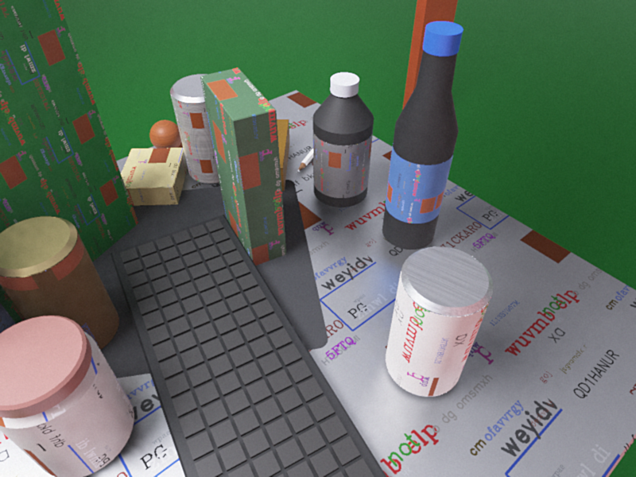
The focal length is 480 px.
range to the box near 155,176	58 cm
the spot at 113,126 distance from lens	218 cm
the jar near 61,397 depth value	30 cm
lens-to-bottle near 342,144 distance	52 cm
